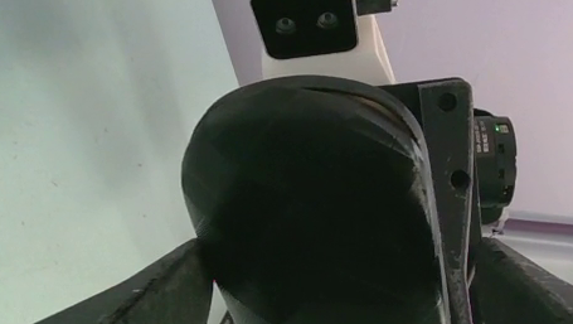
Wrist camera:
<question>Checking: how far is point (455, 6) from my camera right now? Use inches.</question>
<answer>27 inches.</answer>
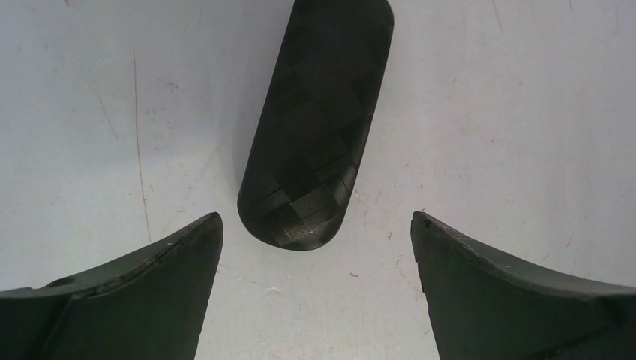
<question>Checking: how far is point (133, 160) from my camera right now? Use inches.</question>
<answer>7 inches.</answer>
